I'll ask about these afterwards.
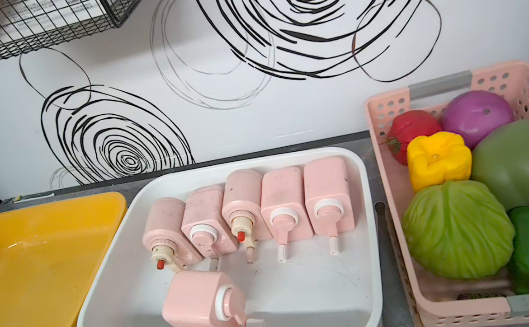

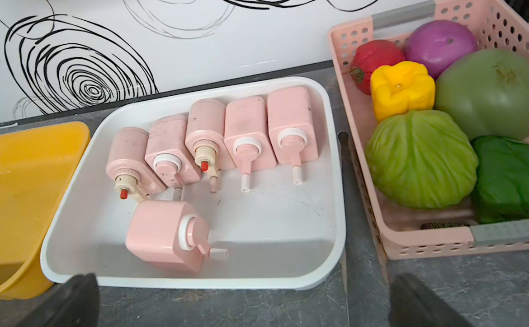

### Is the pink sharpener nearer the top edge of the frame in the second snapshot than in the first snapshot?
yes

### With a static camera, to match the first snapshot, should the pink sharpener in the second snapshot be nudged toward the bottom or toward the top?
toward the bottom

